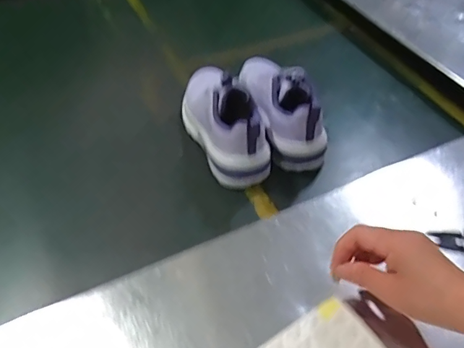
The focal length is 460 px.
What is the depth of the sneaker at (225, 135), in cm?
62.6
